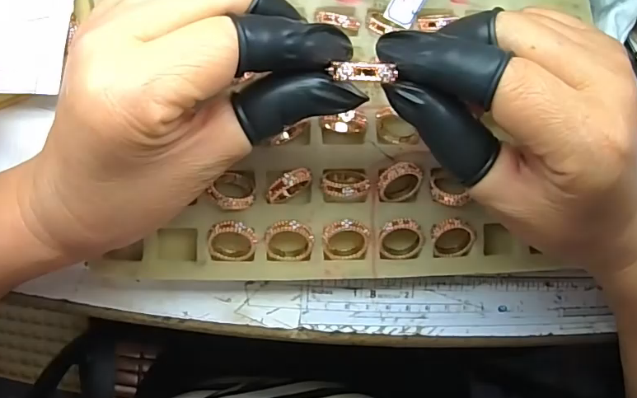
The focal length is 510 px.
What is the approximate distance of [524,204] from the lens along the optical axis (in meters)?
0.158

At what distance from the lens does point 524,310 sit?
245 millimetres

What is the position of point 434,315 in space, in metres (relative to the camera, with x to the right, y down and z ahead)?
(0.058, 0.057, 0.241)

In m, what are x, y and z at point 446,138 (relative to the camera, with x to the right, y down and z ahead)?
(0.041, -0.019, 0.158)

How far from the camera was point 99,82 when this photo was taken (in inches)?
4.93

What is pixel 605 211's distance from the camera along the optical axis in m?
0.143

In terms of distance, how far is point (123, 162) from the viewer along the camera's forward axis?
0.138 meters

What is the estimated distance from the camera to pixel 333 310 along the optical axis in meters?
0.238

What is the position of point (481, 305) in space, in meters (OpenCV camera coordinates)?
(0.084, 0.053, 0.243)

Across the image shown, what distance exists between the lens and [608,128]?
5.04 inches

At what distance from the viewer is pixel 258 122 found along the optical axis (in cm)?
15.8

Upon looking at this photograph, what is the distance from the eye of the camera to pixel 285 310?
9.28 inches
